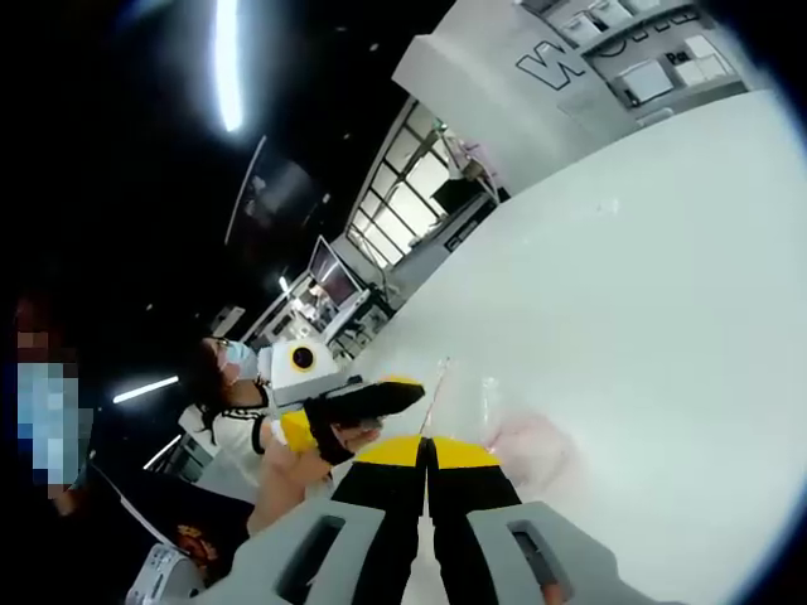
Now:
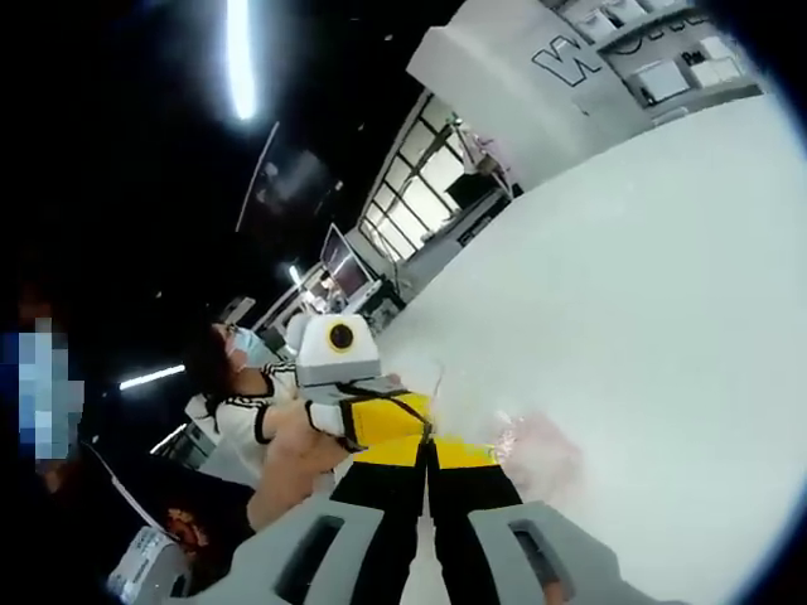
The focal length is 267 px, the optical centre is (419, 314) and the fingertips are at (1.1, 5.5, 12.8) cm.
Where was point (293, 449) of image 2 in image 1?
[283, 460]
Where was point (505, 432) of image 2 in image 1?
[502, 432]
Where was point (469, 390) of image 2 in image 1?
[462, 394]
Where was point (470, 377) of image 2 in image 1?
[462, 382]
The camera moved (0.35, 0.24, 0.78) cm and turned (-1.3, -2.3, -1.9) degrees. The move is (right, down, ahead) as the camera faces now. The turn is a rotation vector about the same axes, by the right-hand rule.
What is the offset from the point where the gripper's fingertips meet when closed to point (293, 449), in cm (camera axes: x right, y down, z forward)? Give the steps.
In image 1: (283, 460)
Lens distortion: too large to triangulate
Estimated depth ≈ 23.0 cm
Right of the camera ≈ -13.2 cm
Down from the camera ≈ 14.1 cm
Offset = (right, down, depth) - fingertips = (-13.2, 14.1, 23.0) - (1.1, 5.5, 12.8) = (-14.3, 8.6, 10.2) cm
If I closed now, would that point be between the fingertips? no
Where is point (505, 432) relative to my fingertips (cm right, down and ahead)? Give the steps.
In image 1: (502, 432)
Lens distortion: too large to triangulate
Estimated depth ≈ 19.4 cm
Right of the camera ≈ 7.0 cm
Down from the camera ≈ 9.7 cm
Offset = (right, down, depth) - fingertips = (7.0, 9.7, 19.4) - (1.1, 5.5, 12.8) = (5.9, 4.2, 6.6) cm
If I closed now, would that point be between the fingertips? no
